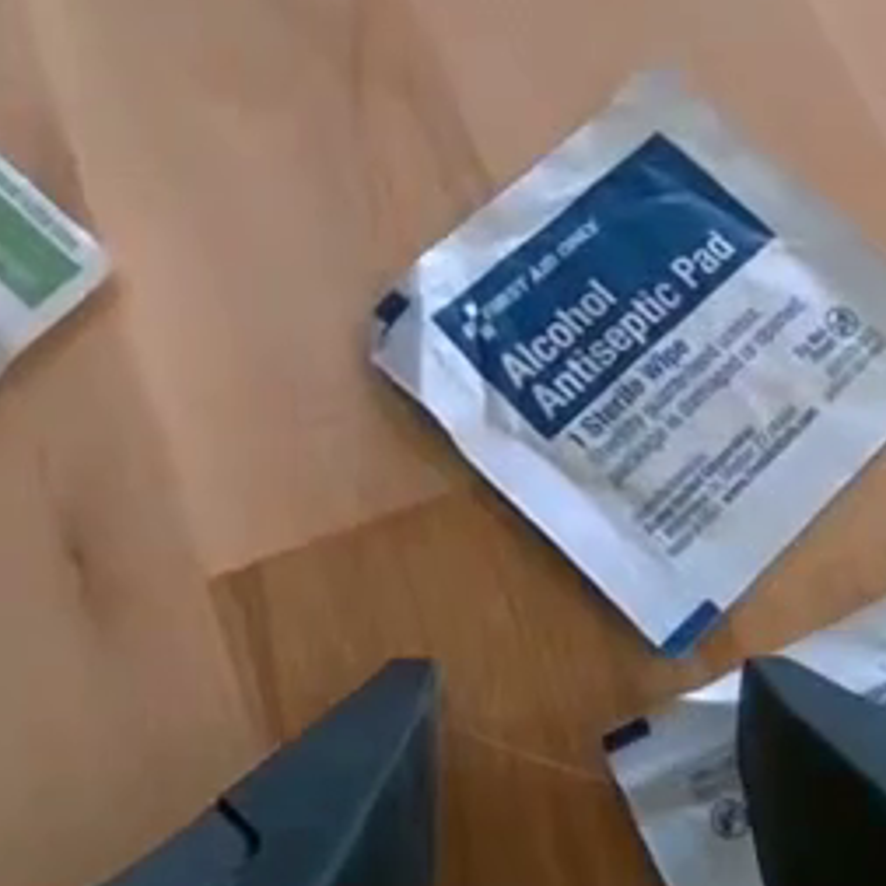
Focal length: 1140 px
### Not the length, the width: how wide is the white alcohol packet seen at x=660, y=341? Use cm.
That'd be about 5.1 cm.

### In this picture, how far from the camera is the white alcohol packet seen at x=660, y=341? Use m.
Its depth is about 0.127 m.

